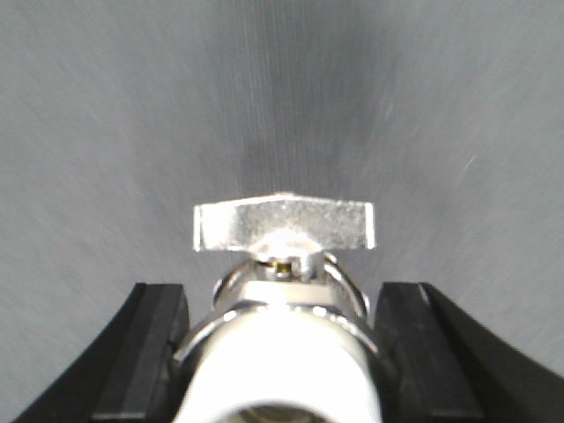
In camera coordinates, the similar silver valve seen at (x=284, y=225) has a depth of 4.7 in.
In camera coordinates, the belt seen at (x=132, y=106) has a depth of 9.3 in.
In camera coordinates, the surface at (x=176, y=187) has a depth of 9.3 in.
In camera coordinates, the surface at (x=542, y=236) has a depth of 8.9 in.
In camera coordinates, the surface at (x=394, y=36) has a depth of 8.8 in.
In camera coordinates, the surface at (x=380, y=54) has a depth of 8.9 in.
